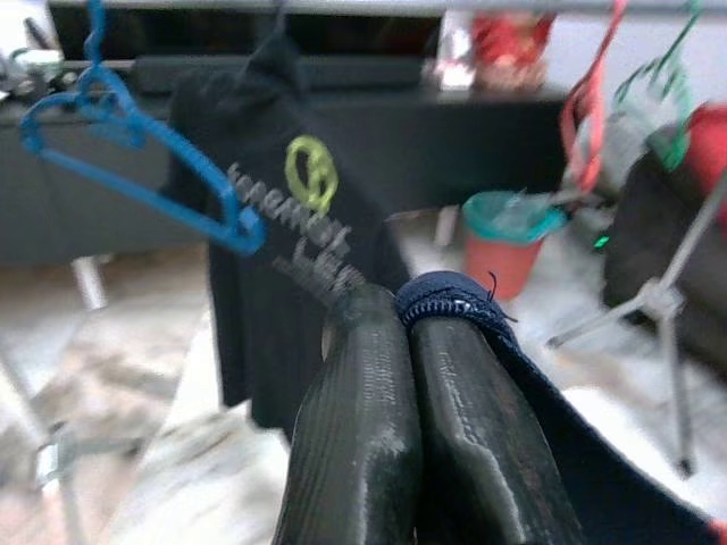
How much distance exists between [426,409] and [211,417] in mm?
1012

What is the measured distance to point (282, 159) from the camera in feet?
1.28

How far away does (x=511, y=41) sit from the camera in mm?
1346

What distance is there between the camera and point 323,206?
38.6cm

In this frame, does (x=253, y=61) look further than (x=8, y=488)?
No

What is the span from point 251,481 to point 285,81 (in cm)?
76.5

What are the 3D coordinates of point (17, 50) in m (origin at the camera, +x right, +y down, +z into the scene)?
(-0.847, -0.531, 1.116)

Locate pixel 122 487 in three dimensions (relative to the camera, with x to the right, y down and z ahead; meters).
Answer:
(-0.451, 0.401, 0.842)

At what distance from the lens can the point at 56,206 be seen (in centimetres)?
96.0

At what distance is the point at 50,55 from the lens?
1.08m

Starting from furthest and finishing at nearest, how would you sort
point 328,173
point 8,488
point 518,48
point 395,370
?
point 518,48 > point 8,488 > point 328,173 > point 395,370

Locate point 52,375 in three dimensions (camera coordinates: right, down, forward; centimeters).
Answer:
(-68.9, 23.2, 100.4)

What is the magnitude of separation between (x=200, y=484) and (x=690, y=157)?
1.22 metres

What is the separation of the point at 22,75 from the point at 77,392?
2.291 feet

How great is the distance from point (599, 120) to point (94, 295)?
1.17 m

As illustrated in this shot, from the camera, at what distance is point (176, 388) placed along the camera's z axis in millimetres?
1010

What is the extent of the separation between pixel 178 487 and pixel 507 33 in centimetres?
141.9

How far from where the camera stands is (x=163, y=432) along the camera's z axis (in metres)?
0.93

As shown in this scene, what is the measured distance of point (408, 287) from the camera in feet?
0.28

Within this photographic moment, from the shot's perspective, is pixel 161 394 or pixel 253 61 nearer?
pixel 253 61

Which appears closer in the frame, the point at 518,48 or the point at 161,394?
the point at 161,394

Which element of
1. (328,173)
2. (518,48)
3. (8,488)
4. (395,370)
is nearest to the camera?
(395,370)

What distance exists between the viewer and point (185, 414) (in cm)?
96.3
